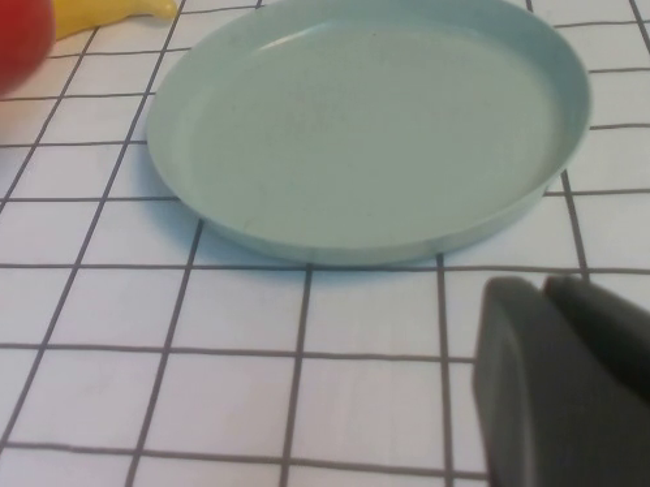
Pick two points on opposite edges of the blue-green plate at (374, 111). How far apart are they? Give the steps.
Real size ≈ 19.2 cm
Edges: (147, 124), (588, 124)
Size in pixels = 588 - 147 = 441 px
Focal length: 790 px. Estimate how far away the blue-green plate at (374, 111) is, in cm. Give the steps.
Depth = focal length × real size / size in pixels = 790 × 19.2 / 441 = 34.4 cm
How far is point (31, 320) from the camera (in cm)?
31.4
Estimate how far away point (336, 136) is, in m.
0.361
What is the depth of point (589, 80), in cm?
33.3
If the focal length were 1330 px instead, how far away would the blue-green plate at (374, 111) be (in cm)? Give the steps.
Depth = focal length × real size / size in pixels = 1330 × 19.2 / 441 = 57.9 cm
